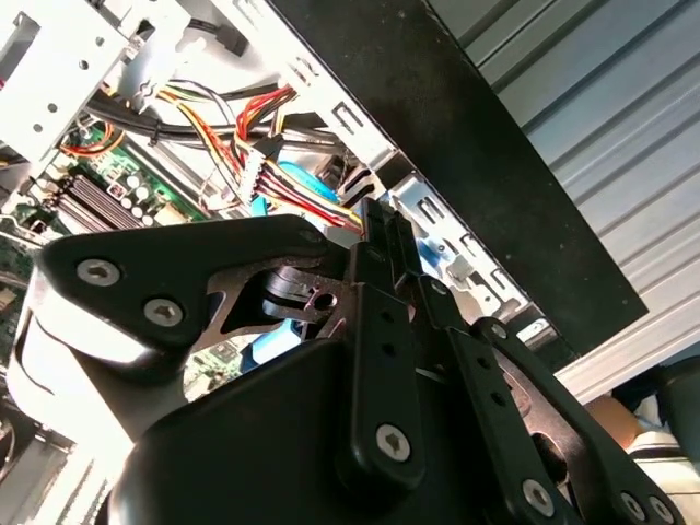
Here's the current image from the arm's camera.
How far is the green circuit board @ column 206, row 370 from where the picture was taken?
Approximately 40.4cm
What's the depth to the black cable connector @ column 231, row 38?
Approximately 28.3cm
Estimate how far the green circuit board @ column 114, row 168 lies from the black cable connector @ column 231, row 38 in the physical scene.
Approximately 12.5cm
